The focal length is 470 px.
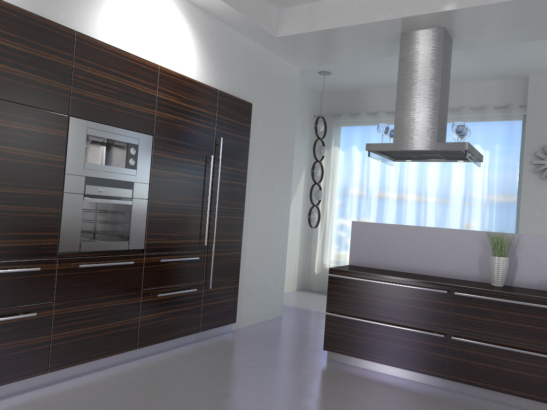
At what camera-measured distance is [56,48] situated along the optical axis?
3.21 meters

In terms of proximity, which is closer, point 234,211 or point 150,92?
point 150,92

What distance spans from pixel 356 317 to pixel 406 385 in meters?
0.68

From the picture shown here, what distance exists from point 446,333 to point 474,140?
4.09 meters

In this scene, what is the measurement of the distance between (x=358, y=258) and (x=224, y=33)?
2641 millimetres

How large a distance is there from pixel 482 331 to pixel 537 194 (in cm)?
359

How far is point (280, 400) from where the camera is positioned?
3371mm

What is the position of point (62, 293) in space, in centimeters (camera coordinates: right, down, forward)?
(-149, 62, 334)

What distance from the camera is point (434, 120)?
4483 mm

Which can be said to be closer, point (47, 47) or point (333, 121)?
point (47, 47)

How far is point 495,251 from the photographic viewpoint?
3.97 meters

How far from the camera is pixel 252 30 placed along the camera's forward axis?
16.2ft

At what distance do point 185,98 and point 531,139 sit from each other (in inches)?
193

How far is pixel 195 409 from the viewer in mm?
3118

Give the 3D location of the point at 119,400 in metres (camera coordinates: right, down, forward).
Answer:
(-1.03, 1.31, 3.16)

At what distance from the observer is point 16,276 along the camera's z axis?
3.06 m

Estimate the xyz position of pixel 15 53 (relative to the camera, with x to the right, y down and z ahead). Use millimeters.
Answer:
(-1618, -951, 2973)

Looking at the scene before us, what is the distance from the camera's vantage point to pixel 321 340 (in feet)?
16.6

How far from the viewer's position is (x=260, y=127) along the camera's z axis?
5456mm

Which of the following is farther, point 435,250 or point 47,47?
point 435,250

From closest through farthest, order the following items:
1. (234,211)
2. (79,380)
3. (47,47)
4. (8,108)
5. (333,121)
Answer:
(8,108) < (47,47) < (79,380) < (234,211) < (333,121)

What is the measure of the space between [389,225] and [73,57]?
10.1 ft

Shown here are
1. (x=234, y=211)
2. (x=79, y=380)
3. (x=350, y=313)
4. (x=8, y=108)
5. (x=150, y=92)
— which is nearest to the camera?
(x=8, y=108)
